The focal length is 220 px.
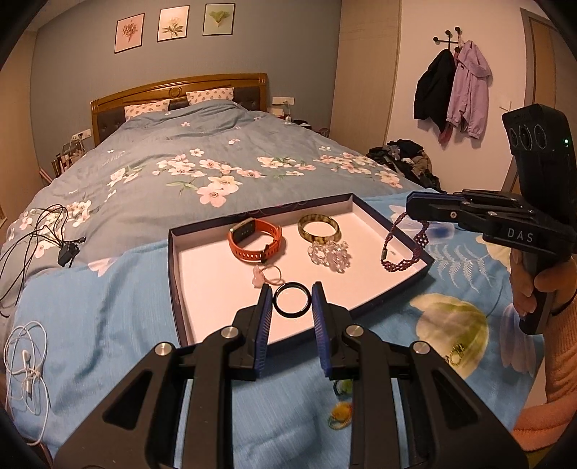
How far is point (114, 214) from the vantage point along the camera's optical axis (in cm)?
40.5

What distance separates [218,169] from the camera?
0.640 meters

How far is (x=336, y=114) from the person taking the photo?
7.708ft

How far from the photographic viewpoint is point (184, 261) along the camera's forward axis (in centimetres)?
25.7

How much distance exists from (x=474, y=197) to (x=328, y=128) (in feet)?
8.948

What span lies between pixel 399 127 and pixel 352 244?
73.19 inches

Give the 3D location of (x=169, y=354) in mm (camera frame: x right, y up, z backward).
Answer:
(-43, -43, -62)

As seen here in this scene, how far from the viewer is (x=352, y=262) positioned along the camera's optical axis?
0.919 feet

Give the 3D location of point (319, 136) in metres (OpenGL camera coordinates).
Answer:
(0.170, 0.570, -1.216)

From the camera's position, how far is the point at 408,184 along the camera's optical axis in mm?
756

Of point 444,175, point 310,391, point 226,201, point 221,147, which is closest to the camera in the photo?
point 310,391

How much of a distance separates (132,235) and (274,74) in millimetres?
2257

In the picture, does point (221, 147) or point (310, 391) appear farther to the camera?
point (221, 147)

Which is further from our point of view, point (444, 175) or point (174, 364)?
point (444, 175)

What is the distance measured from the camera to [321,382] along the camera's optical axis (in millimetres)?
158

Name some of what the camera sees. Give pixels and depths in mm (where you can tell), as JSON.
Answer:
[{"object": "dark blue tray", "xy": [172, 272], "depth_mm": 212}, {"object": "orange watch", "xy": [255, 240], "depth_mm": 300}, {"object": "flowered quilt", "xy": [216, 170], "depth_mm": 638}, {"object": "gold-green bangle", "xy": [318, 228]}, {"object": "purple beaded bracelet", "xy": [403, 247]}, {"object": "black ring", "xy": [291, 305]}]

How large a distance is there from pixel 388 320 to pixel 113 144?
1.655 m

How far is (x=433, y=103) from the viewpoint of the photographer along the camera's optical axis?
1124mm
